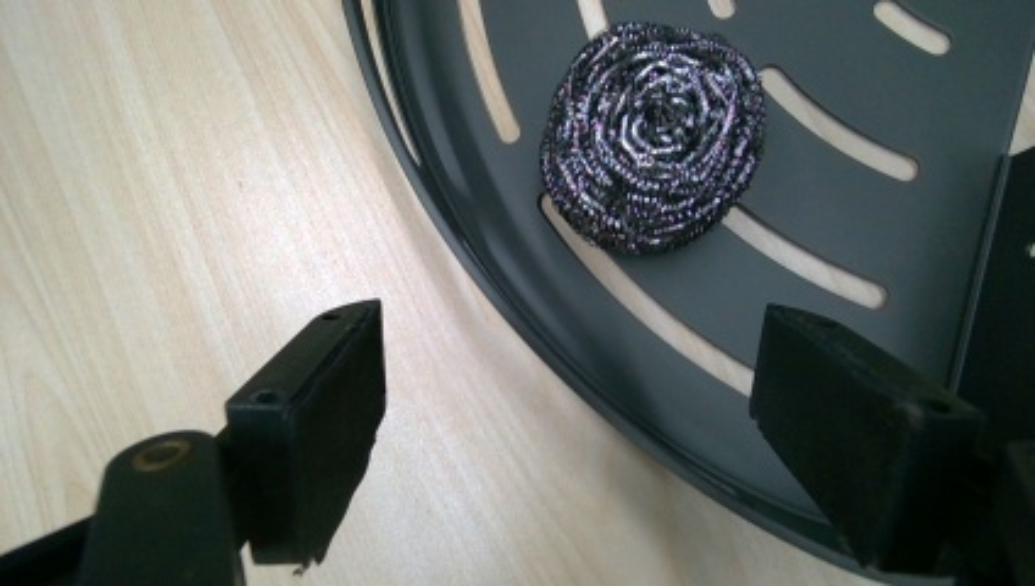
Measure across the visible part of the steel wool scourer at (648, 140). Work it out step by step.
Real span: about 5.4 cm
Edges: (552, 108), (753, 175)
Span in the image = sqrt((753 - 552)^2 + (175 - 108)^2) = 212 px
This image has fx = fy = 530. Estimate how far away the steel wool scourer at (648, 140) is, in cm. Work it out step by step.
Depth = focal length * real span / span in the image = 530 * 5.4 / 212 = 13.5 cm
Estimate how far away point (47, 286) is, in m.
0.196
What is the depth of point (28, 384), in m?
0.193
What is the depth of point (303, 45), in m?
0.190
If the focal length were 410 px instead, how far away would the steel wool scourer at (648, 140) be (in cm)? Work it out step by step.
Depth = focal length * real span / span in the image = 410 * 5.4 / 212 = 10.4 cm
